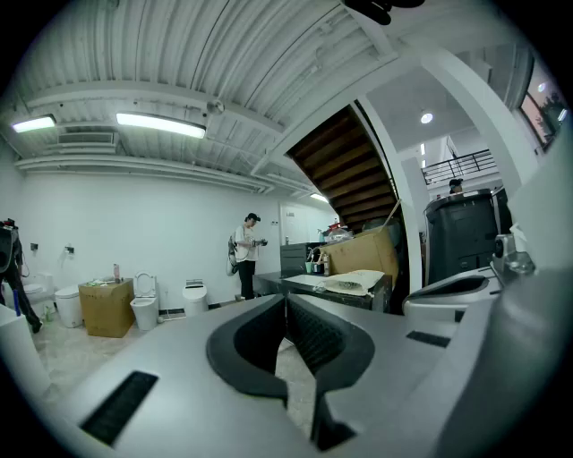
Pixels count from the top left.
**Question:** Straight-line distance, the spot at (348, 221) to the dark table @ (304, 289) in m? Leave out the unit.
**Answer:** 2.80

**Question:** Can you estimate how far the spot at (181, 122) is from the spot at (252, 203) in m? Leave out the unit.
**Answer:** 2.23

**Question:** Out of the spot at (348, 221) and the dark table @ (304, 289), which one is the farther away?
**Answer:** spot at (348, 221)

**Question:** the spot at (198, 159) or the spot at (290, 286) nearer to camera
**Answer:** spot at (290, 286)

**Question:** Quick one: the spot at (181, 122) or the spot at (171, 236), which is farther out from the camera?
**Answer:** spot at (171, 236)

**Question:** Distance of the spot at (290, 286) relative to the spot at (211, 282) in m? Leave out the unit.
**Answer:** 2.17

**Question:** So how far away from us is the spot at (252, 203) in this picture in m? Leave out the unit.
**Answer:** 3.19

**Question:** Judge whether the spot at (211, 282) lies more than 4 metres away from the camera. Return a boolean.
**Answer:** False

